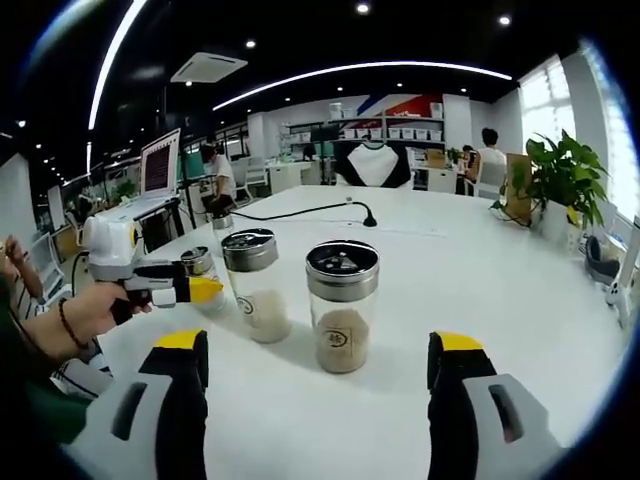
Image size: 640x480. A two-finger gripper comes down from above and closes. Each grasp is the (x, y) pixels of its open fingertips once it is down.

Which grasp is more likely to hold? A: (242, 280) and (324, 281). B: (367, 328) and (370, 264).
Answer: B

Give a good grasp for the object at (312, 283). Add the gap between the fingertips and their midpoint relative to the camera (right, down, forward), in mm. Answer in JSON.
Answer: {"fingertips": [[295, 288], [389, 287]], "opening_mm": 74, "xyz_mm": [19, 39, 161]}

